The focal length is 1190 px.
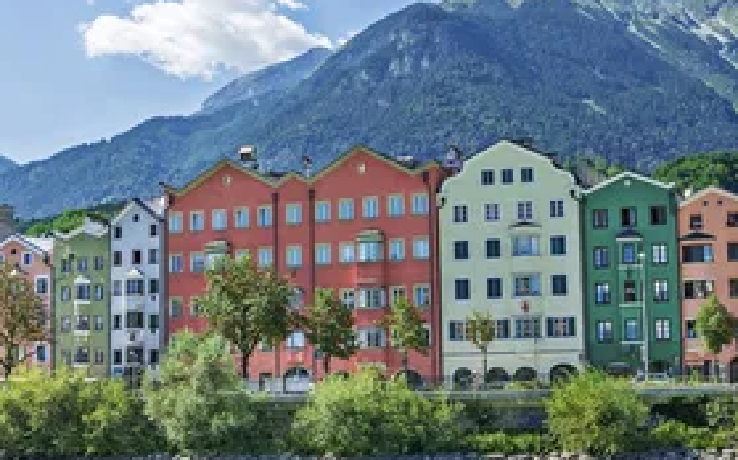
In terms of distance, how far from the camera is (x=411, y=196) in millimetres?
78117

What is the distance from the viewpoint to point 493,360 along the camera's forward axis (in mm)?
74150

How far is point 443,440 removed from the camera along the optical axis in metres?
56.2

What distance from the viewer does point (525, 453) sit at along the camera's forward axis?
5443cm

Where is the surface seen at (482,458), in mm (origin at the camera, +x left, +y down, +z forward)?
(-5232, 10533, 54444)

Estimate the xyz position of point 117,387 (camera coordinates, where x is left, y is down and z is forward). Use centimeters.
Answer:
(1312, 827, 6346)

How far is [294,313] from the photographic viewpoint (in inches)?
2783

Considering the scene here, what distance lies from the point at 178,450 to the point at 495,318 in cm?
2335

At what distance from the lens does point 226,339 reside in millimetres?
68781

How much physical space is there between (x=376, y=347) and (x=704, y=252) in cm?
2165

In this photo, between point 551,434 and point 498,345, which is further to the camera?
point 498,345

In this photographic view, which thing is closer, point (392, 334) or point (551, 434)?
point (551, 434)

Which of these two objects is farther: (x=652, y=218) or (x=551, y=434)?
(x=652, y=218)

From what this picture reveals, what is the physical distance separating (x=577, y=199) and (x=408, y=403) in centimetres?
2321

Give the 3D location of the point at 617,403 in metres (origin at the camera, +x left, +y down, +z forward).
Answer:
(-11.20, 7.81, 53.01)

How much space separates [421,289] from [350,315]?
754cm

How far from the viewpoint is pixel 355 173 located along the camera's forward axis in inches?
3150

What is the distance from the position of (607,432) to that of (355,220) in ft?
101

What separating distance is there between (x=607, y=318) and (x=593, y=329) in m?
1.05

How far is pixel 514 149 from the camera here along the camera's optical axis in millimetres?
76614

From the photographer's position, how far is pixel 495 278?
75.1m
